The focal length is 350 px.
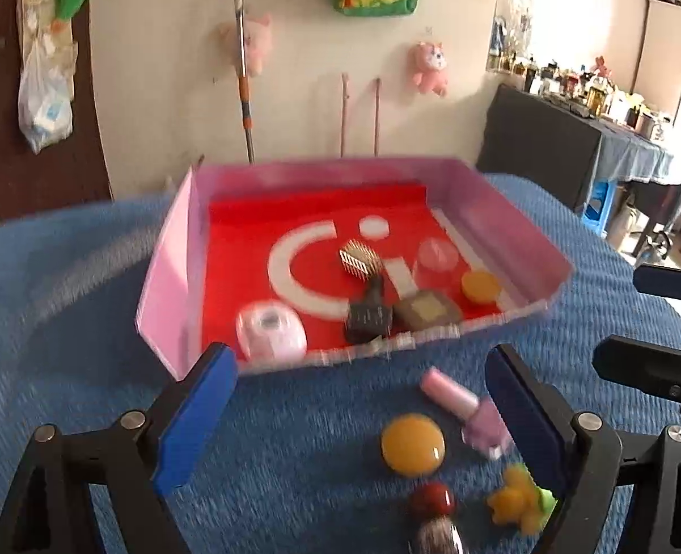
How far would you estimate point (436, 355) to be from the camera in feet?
0.838

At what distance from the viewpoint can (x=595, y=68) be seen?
1.366 m

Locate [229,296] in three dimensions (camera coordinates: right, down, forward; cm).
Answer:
(-9.6, 1.7, 29.4)

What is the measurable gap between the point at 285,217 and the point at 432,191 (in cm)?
18.5

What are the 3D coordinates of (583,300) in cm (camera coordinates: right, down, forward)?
(25.5, 2.9, 30.5)

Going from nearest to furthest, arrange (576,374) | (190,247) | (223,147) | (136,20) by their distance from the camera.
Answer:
(576,374) < (190,247) < (136,20) < (223,147)

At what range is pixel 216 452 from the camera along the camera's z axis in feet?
0.623

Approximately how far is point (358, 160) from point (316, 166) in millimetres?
48

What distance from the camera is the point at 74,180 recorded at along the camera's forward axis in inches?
38.04

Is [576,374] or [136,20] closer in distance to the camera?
[576,374]

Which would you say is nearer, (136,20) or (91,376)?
(91,376)

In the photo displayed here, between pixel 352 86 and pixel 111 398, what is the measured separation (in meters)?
1.411

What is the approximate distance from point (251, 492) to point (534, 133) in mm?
1569

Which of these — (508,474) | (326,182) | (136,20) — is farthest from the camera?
(136,20)

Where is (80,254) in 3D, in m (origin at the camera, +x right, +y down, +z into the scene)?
(-0.302, -0.020, 0.324)

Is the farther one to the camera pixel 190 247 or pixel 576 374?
pixel 190 247

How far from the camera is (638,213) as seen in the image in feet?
5.235

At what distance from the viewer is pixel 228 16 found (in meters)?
0.996

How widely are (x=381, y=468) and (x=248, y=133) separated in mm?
1248

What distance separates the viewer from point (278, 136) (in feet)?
4.486

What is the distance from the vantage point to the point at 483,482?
17.9cm

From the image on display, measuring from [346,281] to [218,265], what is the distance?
0.125 m

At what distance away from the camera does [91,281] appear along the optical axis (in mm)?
293
